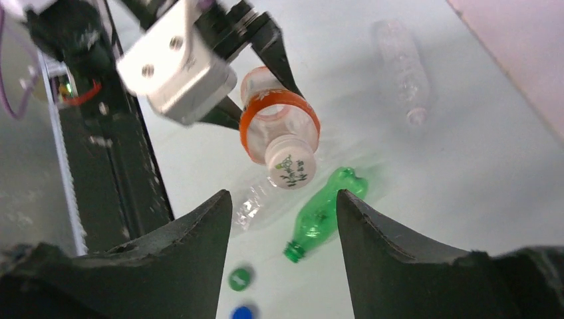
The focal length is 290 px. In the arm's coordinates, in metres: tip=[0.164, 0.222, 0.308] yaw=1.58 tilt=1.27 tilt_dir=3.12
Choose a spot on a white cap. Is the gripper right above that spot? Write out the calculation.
White cap: pixel (288, 155)
Spot straight below the gripper: (272, 248)
Gap right in the image: about 0.004 m
Gap up in the image: about 0.026 m
Image right, in the arm's axes = (cos(yaw), sin(yaw)) = (cos(1.58), sin(1.58)) = (-0.009, 1.000)
Image up, in the arm's axes = (-sin(yaw), cos(yaw)) = (-1.000, -0.009)
Move = gap right * image right + gap up * image up = 0.004 * (-0.009, 1.000) + 0.026 * (-1.000, -0.009) = (-0.026, 0.004) m
New position = tip + move = (0.164, 0.222) + (-0.026, 0.004) = (0.138, 0.226) m
Distance to move = sqrt((-0.026)^2 + 0.004^2) = 0.026 m
Lined up (within 0.02 m)? 0.026 >= 0.02, so no
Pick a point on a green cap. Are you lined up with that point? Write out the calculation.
Green cap: pixel (239, 276)
Spot straight below the gripper: (272, 248)
Gap right in the image: about -0.046 m
Gap up in the image: about -0.040 m
Image right, in the arm's axes = (cos(yaw), sin(yaw)) = (cos(1.58), sin(1.58)) = (-0.009, 1.000)
Image up, in the arm's axes = (-sin(yaw), cos(yaw)) = (-1.000, -0.009)
Move = gap right * image right + gap up * image up = -0.046 * (-0.009, 1.000) + (-0.040) * (-1.000, -0.009) = (0.040, -0.046) m
New position = tip + move = (0.164, 0.222) + (0.040, -0.046) = (0.204, 0.176) m
Distance to move = sqrt(0.040^2 + (-0.046)^2) = 0.061 m
Lined up (within 0.02 m)? 0.061 >= 0.02, so no
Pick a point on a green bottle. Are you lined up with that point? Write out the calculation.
Green bottle: pixel (316, 219)
Spot straight below the gripper: (272, 248)
Gap right in the image: about 0.061 m
Gap up in the image: about 0.035 m
Image right, in the arm's axes = (cos(yaw), sin(yaw)) = (cos(1.58), sin(1.58)) = (-0.009, 1.000)
Image up, in the arm's axes = (-sin(yaw), cos(yaw)) = (-1.000, -0.009)
Move = gap right * image right + gap up * image up = 0.061 * (-0.009, 1.000) + 0.035 * (-1.000, -0.009) = (-0.036, 0.061) m
New position = tip + move = (0.164, 0.222) + (-0.036, 0.061) = (0.128, 0.283) m
Distance to move = sqrt((-0.036)^2 + 0.061^2) = 0.071 m
Lined up (within 0.02 m)? 0.071 >= 0.02, so no
